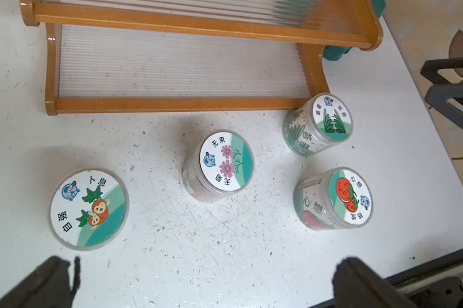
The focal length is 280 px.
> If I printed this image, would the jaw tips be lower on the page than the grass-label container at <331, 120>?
yes
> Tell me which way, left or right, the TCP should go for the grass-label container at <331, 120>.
right
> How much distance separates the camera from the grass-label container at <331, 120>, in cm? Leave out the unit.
45.4
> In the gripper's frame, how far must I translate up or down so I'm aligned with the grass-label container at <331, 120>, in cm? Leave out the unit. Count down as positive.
12.5
